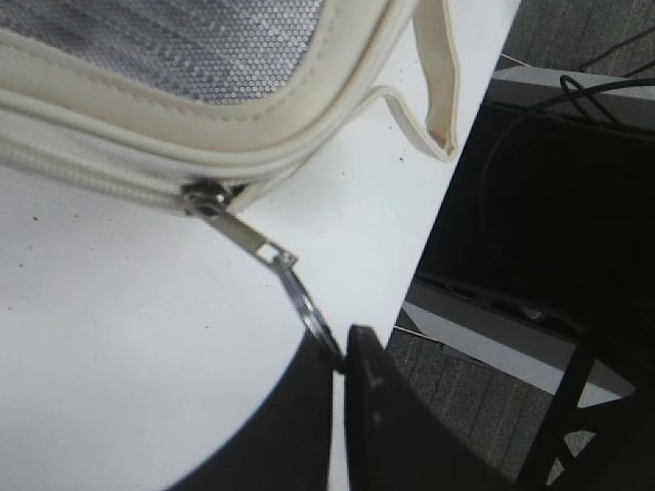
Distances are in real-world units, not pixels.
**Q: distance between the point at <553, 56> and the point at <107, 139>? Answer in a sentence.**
Between the point at <553, 56> and the point at <107, 139>, the distance is 115.9 cm.

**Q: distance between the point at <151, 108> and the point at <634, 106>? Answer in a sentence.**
Between the point at <151, 108> and the point at <634, 106>, the distance is 64.3 cm.

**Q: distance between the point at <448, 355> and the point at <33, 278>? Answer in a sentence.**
Between the point at <448, 355> and the point at <33, 278>, the distance is 103.3 cm.

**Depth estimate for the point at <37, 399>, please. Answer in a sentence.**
The point at <37, 399> sits 26.3 cm from the camera.

